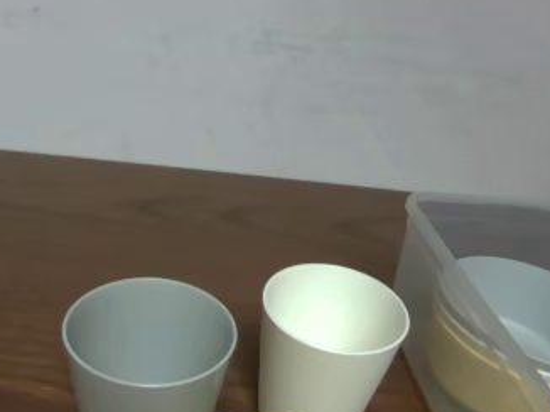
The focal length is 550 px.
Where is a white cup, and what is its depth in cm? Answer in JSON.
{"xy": [334, 314], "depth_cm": 32.1}
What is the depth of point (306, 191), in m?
0.600
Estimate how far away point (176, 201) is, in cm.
53.7
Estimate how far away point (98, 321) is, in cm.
26.8
